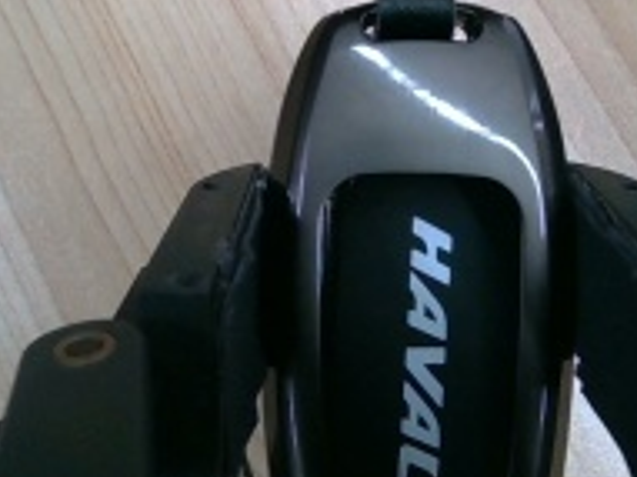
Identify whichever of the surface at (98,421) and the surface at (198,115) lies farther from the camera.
the surface at (198,115)
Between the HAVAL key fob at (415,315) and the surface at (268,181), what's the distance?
2.6 cm
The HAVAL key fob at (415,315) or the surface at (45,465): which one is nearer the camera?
the surface at (45,465)
